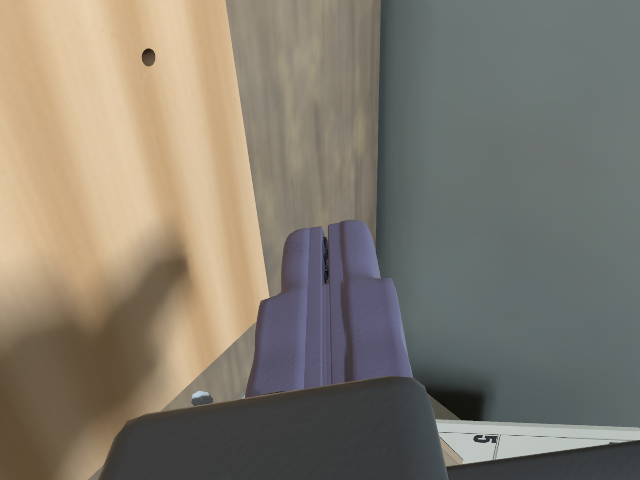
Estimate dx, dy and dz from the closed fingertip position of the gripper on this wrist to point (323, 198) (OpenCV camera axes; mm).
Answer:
(-2, -38, 269)

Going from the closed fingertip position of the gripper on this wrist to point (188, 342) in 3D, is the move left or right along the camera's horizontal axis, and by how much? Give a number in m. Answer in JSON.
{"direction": "left", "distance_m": 0.076}

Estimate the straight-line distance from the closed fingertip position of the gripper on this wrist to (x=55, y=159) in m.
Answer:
0.13

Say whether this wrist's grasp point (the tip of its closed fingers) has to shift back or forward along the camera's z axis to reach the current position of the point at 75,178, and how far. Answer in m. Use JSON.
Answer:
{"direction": "forward", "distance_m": 0.070}

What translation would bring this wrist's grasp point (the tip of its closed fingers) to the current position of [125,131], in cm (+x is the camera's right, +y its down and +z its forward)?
(-8.6, -5.3, 8.3)

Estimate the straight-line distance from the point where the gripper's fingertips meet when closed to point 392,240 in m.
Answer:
0.38

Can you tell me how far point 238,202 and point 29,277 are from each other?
0.395 ft

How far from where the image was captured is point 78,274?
9.54 inches

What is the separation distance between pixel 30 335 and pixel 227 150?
12.7cm

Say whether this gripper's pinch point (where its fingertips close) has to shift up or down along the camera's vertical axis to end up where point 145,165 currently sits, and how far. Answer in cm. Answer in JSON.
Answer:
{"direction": "up", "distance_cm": 4.0}

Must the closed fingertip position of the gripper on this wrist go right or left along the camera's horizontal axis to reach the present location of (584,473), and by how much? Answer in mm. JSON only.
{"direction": "right", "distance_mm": 26}

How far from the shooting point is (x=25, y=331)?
0.752ft

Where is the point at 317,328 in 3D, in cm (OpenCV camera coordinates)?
(-0.1, 1.8, 11.5)

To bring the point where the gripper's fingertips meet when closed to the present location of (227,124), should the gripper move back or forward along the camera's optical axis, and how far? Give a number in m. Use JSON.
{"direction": "forward", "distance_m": 0.133}

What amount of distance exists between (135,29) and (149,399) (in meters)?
0.18

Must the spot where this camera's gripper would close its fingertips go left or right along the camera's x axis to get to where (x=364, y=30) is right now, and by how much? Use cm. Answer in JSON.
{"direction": "right", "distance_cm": 2.7}

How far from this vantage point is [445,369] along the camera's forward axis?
57.1 cm

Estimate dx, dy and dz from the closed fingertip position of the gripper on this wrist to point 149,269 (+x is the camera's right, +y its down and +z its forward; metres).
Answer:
(-0.086, 0.007, 0.118)

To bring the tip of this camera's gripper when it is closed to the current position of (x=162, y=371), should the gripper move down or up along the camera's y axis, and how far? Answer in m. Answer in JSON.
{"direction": "down", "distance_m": 0.062}

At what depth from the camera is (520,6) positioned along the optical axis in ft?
1.22
